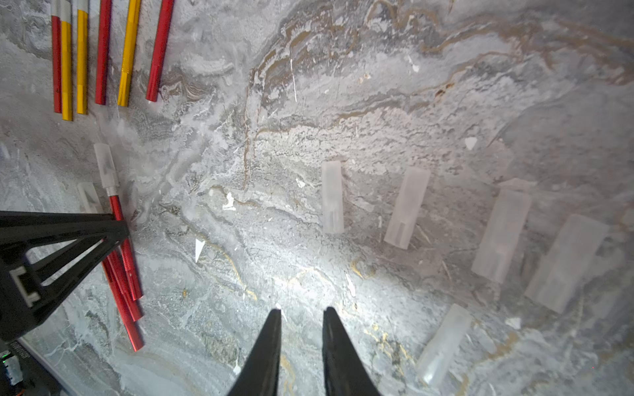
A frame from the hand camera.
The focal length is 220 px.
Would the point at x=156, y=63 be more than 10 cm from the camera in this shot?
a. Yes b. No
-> a
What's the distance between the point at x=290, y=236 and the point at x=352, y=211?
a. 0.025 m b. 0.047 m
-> b
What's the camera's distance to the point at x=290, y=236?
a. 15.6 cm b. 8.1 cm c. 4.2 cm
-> a
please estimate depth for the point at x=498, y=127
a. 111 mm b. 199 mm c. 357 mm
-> a
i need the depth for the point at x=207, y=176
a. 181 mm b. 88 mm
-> a
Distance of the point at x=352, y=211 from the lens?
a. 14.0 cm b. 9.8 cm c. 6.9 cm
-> a
